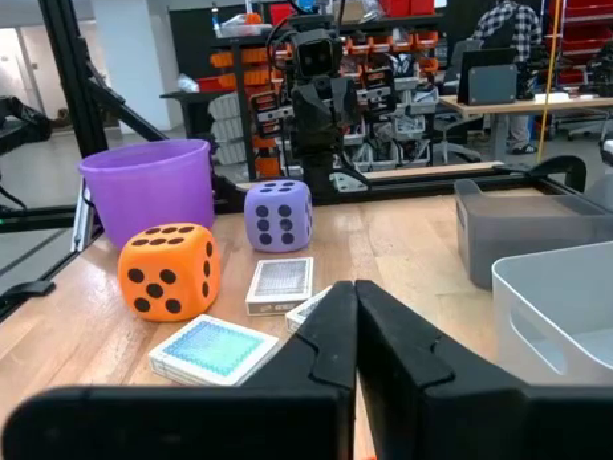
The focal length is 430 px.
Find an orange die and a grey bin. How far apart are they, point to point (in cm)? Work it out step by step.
Orange die: at (167, 273), depth ≈ 41.4 cm
Grey bin: at (527, 223), depth ≈ 40.8 cm
Difference across the image ≈ 34.9 cm
Depth difference = 41.4 - 40.8 = 0.6 cm
Distance = √(difference across the image² + depth difference²) = √(34.9² + 0.6²) = 34.9 cm
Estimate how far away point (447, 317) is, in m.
0.410
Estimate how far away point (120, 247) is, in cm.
58.5
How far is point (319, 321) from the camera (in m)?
0.079
